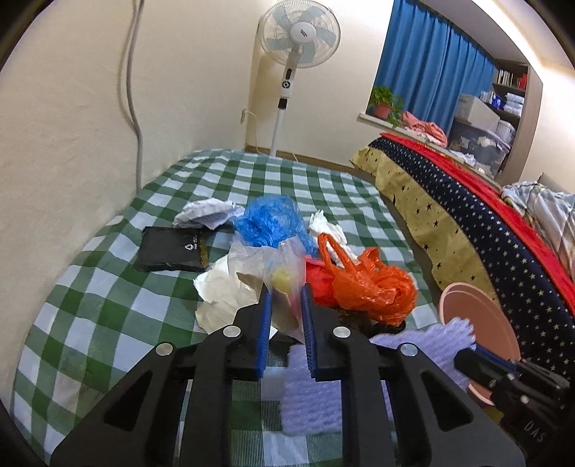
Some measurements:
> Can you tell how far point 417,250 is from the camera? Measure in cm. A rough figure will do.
about 60 cm
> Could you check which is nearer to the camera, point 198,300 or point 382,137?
point 198,300
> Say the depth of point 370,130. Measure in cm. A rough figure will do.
about 141 cm
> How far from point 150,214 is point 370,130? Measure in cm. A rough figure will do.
about 158 cm
